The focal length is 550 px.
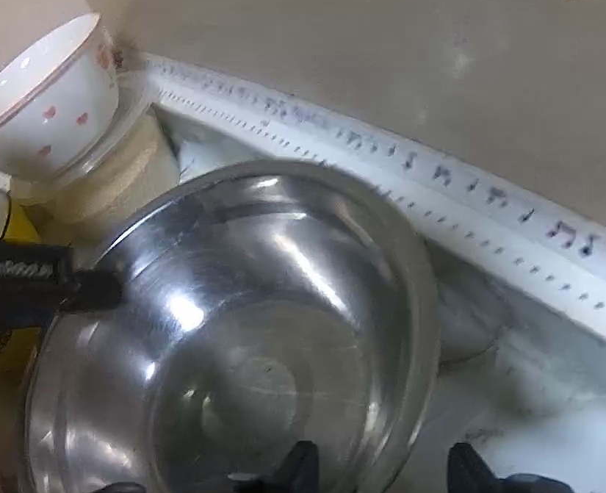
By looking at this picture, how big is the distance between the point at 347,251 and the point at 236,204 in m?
0.05

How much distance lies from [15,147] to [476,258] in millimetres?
238

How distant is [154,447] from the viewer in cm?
19.6

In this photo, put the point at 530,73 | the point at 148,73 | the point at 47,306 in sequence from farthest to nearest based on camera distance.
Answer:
the point at 148,73, the point at 47,306, the point at 530,73

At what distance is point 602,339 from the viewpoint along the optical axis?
144mm

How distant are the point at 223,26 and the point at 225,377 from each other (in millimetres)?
151

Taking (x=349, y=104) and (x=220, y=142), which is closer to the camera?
(x=349, y=104)

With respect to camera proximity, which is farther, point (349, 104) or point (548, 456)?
point (349, 104)

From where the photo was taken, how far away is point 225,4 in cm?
21.3

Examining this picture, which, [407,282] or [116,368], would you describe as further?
[116,368]

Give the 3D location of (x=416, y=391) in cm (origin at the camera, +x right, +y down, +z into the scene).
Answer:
(2.8, 3.6, 13.2)

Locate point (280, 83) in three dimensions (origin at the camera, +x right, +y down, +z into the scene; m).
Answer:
(-0.011, -0.072, 0.234)

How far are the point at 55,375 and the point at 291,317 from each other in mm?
97

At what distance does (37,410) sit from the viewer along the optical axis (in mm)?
188

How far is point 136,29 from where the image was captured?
317mm

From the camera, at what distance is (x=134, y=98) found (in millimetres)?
310

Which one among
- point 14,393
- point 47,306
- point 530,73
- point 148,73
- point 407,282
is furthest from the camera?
point 148,73

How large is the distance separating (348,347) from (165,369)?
0.257 feet

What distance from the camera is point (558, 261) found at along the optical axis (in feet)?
0.50

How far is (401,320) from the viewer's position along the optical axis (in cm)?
15.5

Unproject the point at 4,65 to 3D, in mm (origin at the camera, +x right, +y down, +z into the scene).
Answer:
(-216, -135, 336)

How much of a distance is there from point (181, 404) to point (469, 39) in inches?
6.39

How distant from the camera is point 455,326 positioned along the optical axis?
21.5cm
